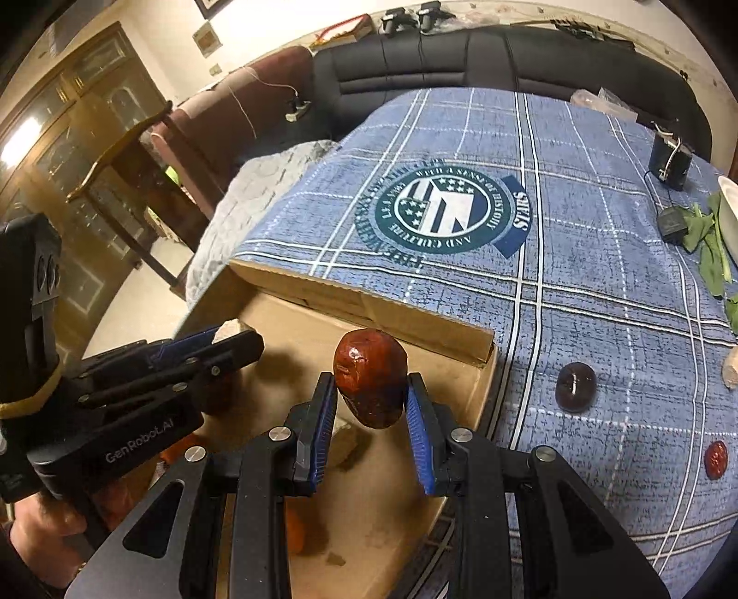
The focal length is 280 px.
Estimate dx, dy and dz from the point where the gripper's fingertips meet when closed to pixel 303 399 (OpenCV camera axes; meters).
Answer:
(-0.039, 0.019, 0.034)

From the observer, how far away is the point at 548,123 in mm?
254

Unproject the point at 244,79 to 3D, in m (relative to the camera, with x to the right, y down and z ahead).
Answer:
(-0.574, -1.073, 0.917)

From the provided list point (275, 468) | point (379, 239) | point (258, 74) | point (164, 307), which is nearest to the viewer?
point (275, 468)

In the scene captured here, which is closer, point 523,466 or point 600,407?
point 523,466

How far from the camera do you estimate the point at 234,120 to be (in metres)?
0.987

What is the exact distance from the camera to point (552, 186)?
0.199m

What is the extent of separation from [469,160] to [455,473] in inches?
10.90

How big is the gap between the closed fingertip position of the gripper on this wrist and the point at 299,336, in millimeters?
77

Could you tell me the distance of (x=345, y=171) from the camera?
28.2cm

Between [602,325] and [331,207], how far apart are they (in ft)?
0.796

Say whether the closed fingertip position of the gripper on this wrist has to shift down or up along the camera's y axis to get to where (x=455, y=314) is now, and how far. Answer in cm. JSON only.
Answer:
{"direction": "up", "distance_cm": 3.3}

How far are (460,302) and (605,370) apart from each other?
10.3 centimetres

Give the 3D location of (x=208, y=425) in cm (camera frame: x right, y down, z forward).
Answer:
(-11.4, 8.5, 16.9)

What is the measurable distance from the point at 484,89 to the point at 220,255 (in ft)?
2.055

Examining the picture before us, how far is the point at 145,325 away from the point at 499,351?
2159 mm

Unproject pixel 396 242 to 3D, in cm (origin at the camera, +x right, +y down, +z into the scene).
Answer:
(2.3, -5.0, 21.2)

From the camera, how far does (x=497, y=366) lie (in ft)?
0.471

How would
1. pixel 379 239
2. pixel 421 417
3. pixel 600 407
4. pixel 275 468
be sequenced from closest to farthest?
pixel 275 468, pixel 421 417, pixel 600 407, pixel 379 239

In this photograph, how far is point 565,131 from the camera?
239 mm

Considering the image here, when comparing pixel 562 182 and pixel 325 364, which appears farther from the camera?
pixel 562 182

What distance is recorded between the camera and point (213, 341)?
6.19 inches

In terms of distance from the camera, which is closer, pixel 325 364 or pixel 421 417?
pixel 421 417

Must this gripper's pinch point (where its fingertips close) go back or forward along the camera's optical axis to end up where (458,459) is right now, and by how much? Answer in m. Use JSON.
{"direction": "back", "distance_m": 0.062}

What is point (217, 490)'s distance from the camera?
0.057m

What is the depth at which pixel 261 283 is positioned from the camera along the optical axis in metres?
0.201

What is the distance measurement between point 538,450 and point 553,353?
0.095 m
